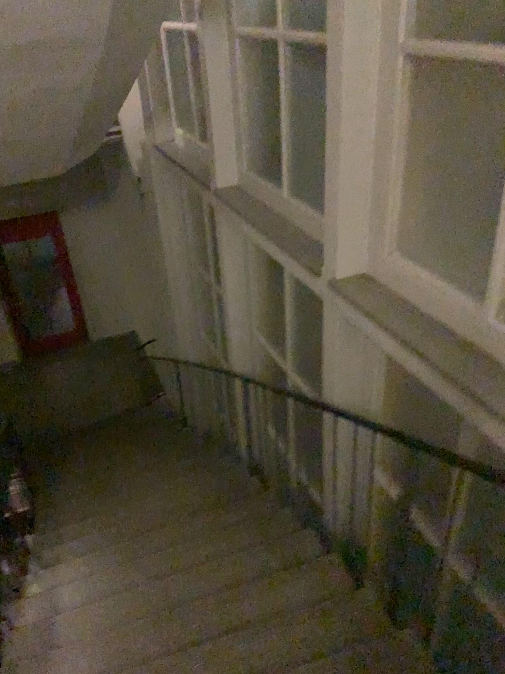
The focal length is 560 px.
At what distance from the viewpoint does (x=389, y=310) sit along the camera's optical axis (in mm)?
2400

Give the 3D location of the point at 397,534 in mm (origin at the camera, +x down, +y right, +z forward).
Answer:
(813, 579, 2217)

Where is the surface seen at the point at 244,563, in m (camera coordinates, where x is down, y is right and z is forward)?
(1.22, -0.04, 2.92)

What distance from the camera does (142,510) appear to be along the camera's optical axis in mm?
3971

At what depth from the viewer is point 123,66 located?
3.50m

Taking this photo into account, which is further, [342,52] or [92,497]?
[92,497]

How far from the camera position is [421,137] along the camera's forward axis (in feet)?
6.92

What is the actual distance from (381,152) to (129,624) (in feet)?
7.69

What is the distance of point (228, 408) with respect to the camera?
15.6 feet

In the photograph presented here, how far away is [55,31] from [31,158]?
1974 mm

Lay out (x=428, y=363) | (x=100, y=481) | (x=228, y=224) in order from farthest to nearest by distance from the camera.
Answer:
(x=100, y=481)
(x=228, y=224)
(x=428, y=363)

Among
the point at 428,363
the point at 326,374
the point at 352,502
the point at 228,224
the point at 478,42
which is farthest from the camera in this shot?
the point at 228,224

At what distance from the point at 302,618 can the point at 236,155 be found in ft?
9.40

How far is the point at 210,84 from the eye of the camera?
147 inches

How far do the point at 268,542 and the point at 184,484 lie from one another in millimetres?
1392

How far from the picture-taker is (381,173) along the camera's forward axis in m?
2.36

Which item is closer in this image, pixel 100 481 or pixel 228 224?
pixel 228 224

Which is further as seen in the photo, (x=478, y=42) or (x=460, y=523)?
(x=460, y=523)

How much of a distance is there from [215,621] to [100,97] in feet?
10.8

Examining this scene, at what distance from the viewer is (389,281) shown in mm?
2512

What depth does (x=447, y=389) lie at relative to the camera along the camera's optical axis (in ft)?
6.66

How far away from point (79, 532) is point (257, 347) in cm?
185

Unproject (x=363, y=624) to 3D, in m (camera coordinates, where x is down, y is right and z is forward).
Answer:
(1.17, 0.44, 2.22)
